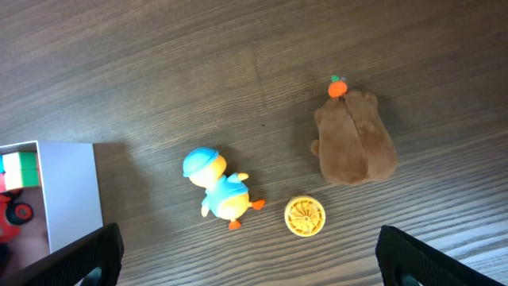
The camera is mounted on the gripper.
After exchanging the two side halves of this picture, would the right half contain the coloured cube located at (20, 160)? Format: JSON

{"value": "yes"}

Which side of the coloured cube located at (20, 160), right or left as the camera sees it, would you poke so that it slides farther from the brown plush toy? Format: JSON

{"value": "right"}

